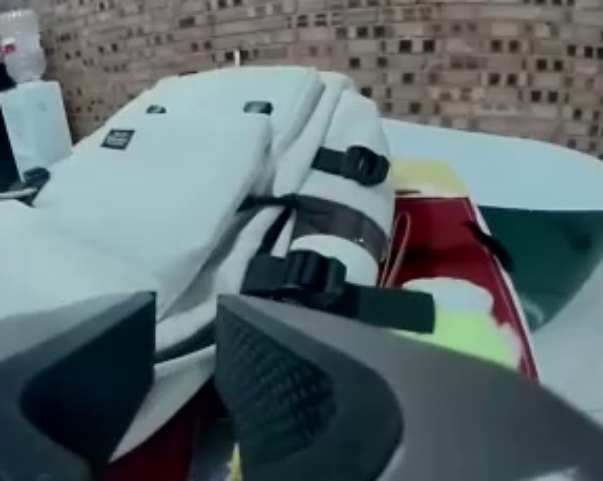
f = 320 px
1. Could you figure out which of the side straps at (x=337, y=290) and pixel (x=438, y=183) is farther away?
Pixel (x=438, y=183)
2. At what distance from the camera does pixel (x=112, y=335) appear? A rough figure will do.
3 in
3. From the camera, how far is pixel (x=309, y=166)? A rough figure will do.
10 in
